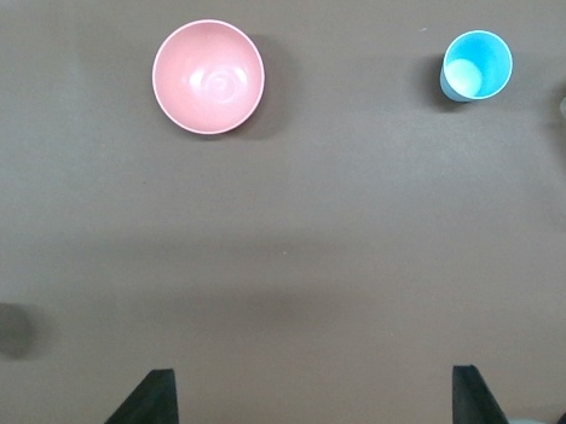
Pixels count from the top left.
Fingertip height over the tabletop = 44.8 cm.
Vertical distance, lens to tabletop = 60.8 cm.
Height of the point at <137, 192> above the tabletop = 0.0 cm.
